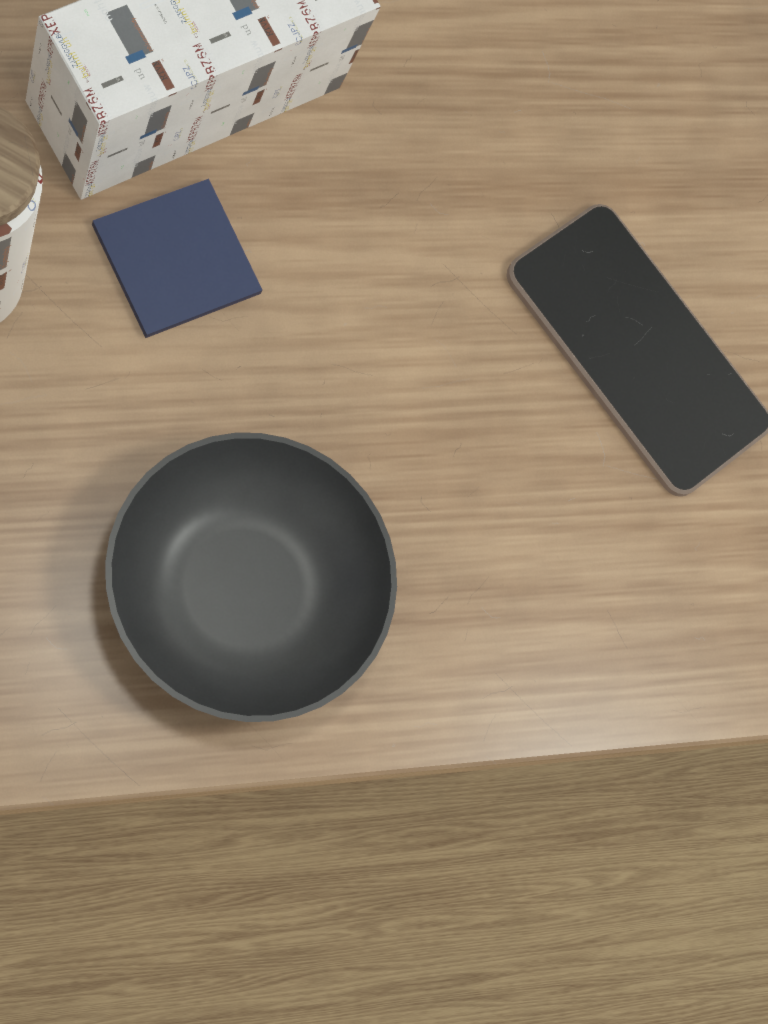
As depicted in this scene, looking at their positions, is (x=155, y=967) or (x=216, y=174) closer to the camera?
(x=216, y=174)

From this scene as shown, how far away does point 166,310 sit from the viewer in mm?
990

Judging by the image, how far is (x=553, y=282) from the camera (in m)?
1.047

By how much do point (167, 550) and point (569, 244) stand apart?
28.4cm

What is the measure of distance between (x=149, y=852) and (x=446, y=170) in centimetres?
73.3

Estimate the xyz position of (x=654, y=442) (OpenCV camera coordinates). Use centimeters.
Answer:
(14.6, -3.8, 103.8)

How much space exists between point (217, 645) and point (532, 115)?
35.5 cm

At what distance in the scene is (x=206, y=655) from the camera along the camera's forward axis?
3.129ft

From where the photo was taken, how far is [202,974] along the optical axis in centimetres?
156.1

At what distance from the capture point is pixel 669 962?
166.0 centimetres

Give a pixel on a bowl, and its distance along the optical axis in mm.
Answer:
[251,577], 970 mm

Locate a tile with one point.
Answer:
(176,257)

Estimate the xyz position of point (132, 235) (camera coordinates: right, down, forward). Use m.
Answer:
(-0.130, -0.143, 0.995)

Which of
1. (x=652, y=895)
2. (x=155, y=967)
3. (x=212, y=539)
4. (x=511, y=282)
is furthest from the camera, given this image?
(x=652, y=895)

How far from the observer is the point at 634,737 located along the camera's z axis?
100.4cm

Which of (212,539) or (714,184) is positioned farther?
(714,184)

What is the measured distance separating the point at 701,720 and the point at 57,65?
46.9 centimetres

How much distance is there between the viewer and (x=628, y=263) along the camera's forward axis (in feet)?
3.480

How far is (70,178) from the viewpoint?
3.272ft
